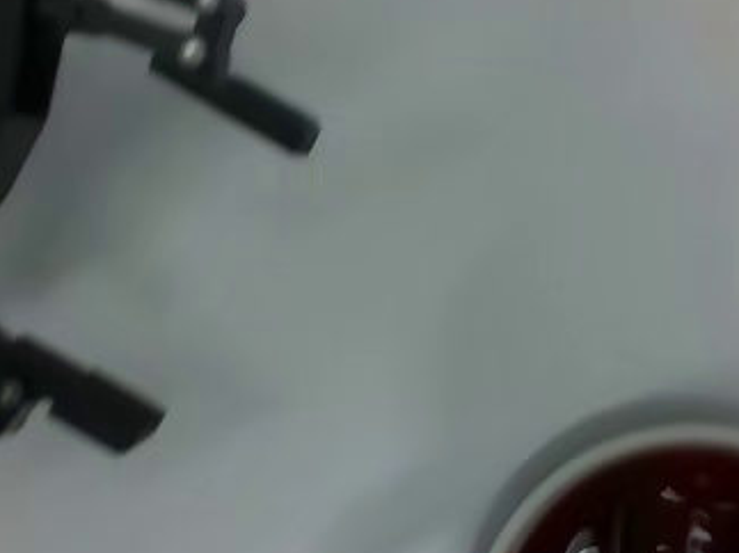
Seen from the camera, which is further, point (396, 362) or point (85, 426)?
point (396, 362)

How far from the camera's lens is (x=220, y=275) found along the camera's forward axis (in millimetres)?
339

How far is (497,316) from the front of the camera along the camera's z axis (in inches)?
12.81

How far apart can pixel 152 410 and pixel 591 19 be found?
0.140 metres

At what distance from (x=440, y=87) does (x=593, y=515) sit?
0.359 ft

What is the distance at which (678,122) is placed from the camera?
0.323m

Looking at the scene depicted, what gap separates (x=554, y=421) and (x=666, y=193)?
5.9 cm

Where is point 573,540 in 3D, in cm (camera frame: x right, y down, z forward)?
(4.3, 5.6, 29.4)

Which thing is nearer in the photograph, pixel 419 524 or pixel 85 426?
pixel 85 426

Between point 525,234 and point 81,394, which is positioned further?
point 525,234

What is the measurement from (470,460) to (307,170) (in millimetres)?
81

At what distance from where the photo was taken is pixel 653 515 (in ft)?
0.959

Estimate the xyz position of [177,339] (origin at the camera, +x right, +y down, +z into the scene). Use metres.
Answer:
(-0.047, 0.015, 0.339)

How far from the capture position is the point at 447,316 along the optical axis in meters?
0.327

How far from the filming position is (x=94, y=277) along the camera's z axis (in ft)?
1.132

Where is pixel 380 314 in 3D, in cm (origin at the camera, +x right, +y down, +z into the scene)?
(0.3, 0.9, 33.1)

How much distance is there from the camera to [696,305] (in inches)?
12.49

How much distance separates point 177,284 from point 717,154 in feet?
0.436

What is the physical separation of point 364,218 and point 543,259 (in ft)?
0.145

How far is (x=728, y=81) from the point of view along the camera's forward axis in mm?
322

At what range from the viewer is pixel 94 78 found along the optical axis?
35.2cm
